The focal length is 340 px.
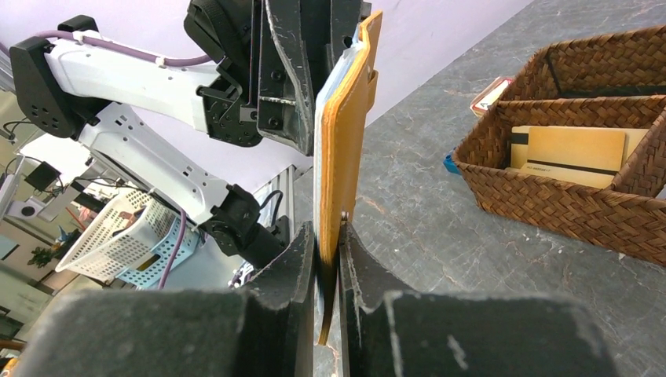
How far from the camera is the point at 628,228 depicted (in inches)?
9.37

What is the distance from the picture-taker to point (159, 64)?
1.150ft

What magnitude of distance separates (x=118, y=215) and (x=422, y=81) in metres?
0.882

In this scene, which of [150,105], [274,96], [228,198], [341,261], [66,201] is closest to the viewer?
[341,261]

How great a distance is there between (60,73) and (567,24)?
2.266 ft

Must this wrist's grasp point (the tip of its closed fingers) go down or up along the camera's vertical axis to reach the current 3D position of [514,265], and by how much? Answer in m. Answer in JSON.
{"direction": "down", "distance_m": 0.056}

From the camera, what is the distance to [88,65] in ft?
1.145

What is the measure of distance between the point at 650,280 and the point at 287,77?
29.8 centimetres

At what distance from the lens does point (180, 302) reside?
3.3 cm

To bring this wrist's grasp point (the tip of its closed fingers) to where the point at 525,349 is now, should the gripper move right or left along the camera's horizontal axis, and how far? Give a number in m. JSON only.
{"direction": "right", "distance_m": 0.019}

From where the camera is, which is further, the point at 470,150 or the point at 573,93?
the point at 573,93

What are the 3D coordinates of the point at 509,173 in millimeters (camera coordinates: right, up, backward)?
(156, 14, -295)

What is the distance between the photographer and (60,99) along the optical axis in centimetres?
38.0

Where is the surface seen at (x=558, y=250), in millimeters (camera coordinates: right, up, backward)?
(205, -55, -303)

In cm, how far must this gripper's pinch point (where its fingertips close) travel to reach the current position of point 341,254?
4.3

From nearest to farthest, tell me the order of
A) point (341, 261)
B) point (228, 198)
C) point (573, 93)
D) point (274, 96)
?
1. point (341, 261)
2. point (274, 96)
3. point (573, 93)
4. point (228, 198)

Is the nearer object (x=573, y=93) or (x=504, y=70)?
(x=573, y=93)

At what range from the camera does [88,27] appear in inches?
15.14

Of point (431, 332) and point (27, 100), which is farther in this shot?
point (27, 100)

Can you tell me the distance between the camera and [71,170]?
2.437 ft

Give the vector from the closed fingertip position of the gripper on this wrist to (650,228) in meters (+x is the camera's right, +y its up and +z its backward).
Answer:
(0.215, -0.010, -0.075)

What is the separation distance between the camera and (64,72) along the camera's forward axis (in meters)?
0.358

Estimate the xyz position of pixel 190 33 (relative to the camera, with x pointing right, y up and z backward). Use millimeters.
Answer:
(-128, 142, -307)

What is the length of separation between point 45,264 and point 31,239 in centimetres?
37.1

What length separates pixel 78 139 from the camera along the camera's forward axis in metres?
0.424

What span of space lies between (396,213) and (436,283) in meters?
0.138

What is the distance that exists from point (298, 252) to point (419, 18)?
28.97 inches
